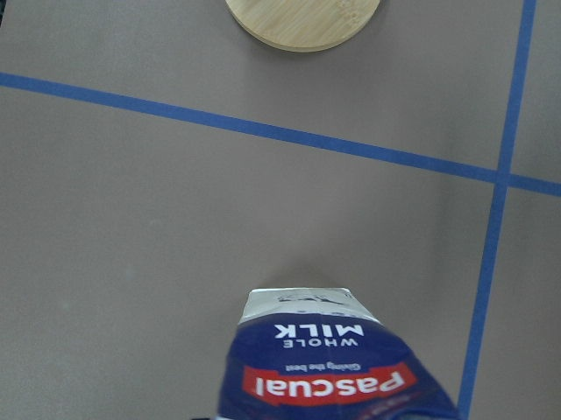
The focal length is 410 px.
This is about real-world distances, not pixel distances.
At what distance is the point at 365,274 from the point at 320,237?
0.04 meters

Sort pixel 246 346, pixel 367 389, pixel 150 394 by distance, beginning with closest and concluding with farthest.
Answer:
pixel 367 389, pixel 246 346, pixel 150 394

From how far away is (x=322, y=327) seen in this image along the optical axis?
17.7 centimetres

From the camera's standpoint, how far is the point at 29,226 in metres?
0.30

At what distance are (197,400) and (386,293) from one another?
159 millimetres

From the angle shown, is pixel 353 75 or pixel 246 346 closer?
pixel 246 346

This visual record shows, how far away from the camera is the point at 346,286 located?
0.999 ft

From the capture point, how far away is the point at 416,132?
1.020ft

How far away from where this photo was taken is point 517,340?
1.004 feet

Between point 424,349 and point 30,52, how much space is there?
37.1 centimetres

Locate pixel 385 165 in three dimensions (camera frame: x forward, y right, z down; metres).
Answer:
(0.309, 0.079, -0.035)

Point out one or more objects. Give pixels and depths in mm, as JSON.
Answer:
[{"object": "milk", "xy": [337, 371], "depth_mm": 149}]

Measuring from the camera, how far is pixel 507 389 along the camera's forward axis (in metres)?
0.30

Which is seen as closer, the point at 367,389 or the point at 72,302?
the point at 367,389

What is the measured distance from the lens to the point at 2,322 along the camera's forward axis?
0.30 metres

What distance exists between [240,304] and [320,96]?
0.17 metres

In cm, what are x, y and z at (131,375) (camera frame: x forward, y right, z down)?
(29.8, -10.9, 12.0)

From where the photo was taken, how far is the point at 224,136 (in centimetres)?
30.7
